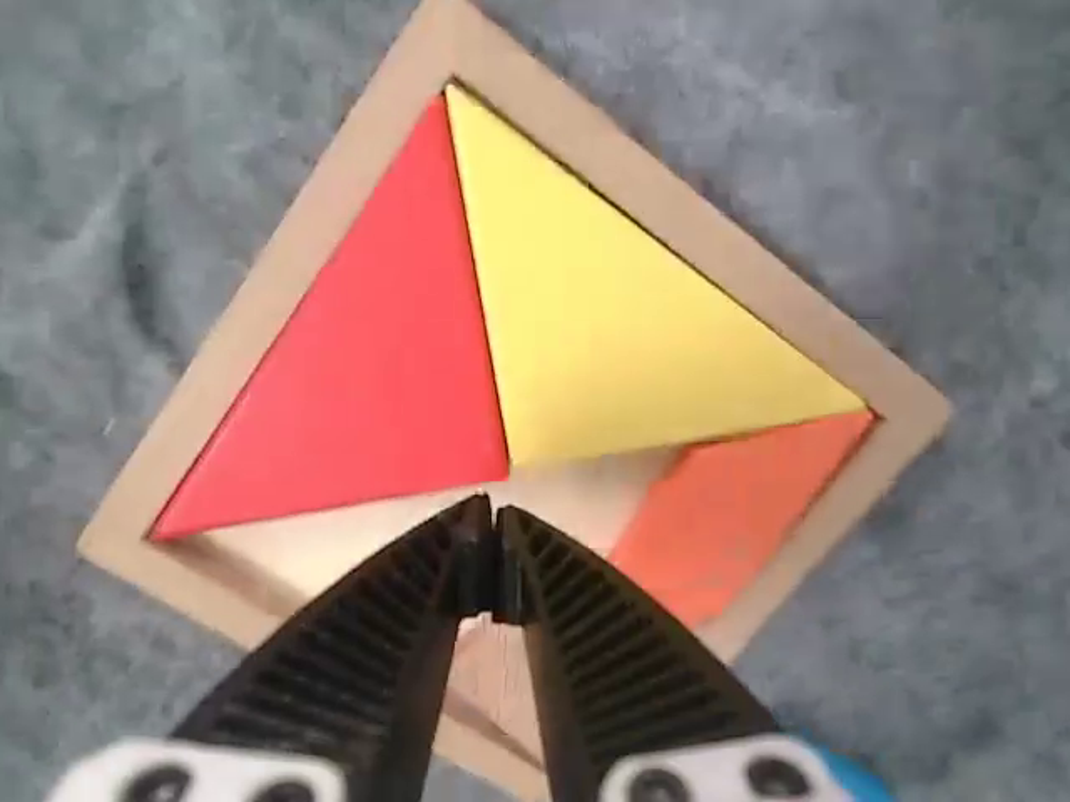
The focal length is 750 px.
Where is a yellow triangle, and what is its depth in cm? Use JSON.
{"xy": [622, 351], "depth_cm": 13.7}
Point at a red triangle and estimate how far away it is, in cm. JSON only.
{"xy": [370, 401], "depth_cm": 13.8}
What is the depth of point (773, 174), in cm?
14.0
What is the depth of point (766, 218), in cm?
14.2
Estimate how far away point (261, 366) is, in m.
0.136
